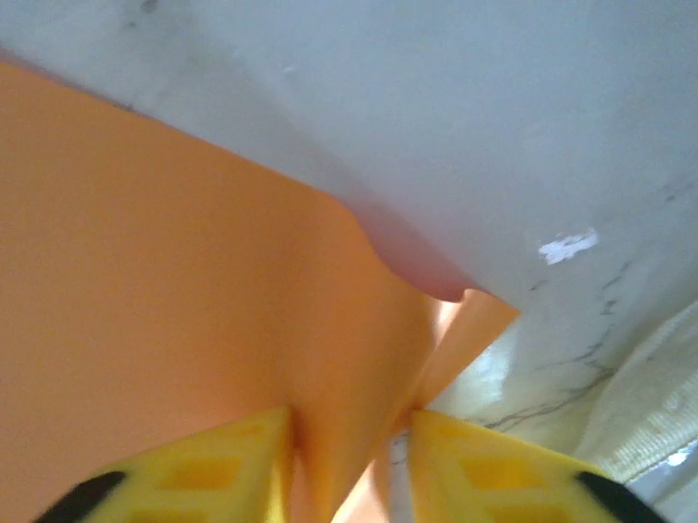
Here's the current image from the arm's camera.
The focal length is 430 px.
Input: Camera distance of point (256, 314)?
Output: 79 mm
Input: Hey, which is nearer the camera, point (483, 38) or point (428, 366)?
Output: point (483, 38)
Input: What's the straight distance from point (269, 183) over to point (349, 253)?
Output: 17 mm
Input: Less than 150 mm between the lens and point (349, 253)? Return a boolean.
Output: true
Input: Range to point (414, 180)?
Output: 66 mm
Input: What depth would a depth sensor at the camera report for point (160, 162)?
Output: 67 mm
Input: Does point (269, 183) lie beyond 100 mm of the camera? Return a boolean.
Output: false
